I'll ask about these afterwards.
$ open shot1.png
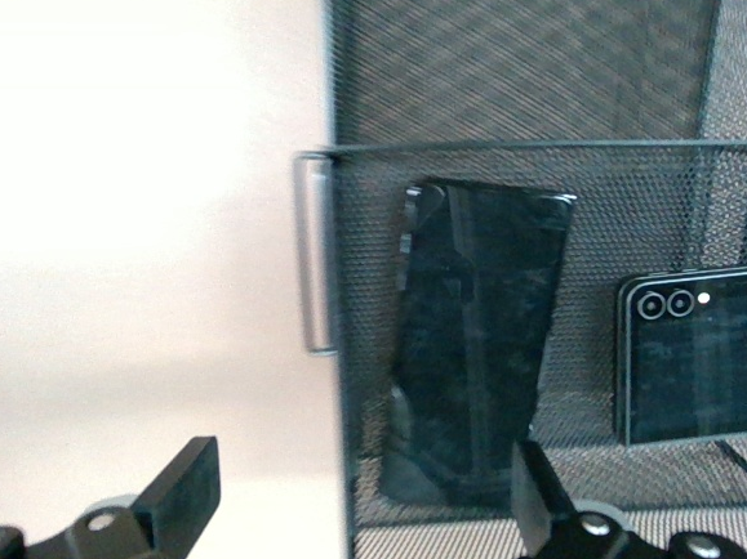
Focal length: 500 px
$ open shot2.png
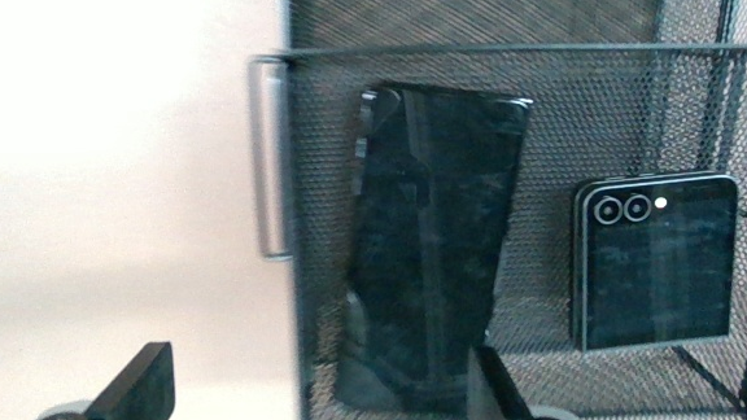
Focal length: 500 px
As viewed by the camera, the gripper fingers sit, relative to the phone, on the left.
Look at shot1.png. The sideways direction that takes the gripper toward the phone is right.
